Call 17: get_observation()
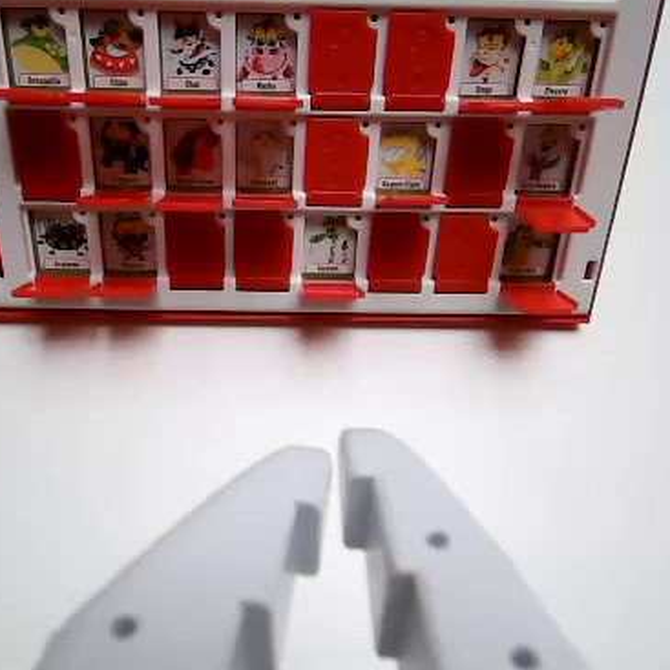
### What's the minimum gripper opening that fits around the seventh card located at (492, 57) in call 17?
roughly 2.3 cm

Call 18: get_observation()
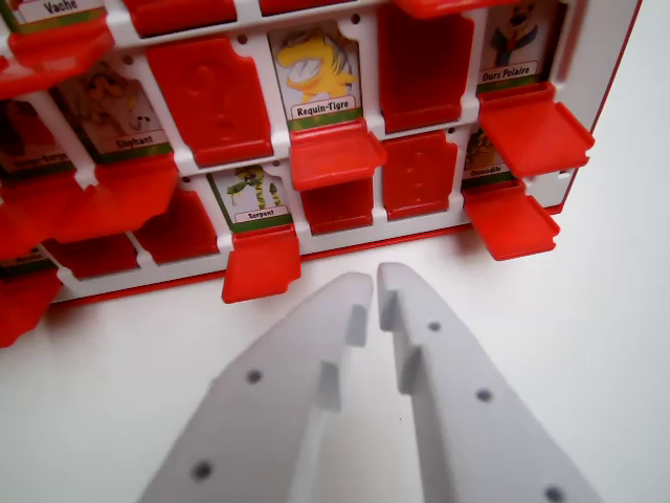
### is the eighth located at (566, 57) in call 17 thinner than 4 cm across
Yes

